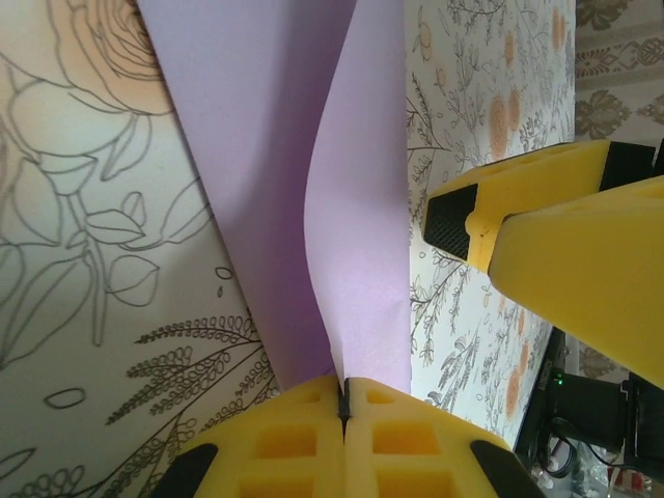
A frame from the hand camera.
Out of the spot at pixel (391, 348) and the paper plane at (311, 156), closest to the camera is the paper plane at (311, 156).
